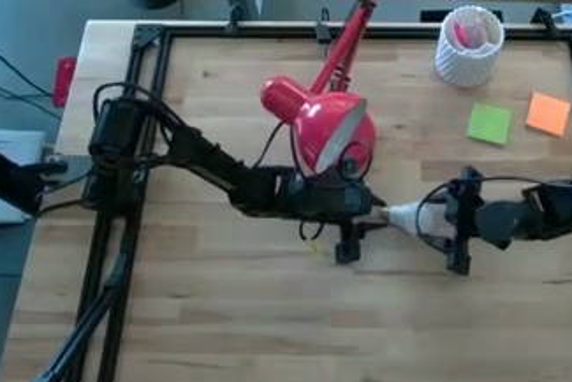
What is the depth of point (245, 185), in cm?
83.7
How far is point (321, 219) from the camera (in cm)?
93.3
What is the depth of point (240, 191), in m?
0.840
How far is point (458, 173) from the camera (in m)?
0.965
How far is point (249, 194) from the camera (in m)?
0.843
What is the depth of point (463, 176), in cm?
95.6
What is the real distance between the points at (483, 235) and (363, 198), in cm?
20.5
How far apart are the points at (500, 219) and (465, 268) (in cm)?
14.3
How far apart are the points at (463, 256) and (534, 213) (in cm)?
14.0
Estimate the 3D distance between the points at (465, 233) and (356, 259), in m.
0.187
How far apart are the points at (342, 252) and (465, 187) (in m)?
0.237
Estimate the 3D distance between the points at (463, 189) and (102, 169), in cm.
56.9
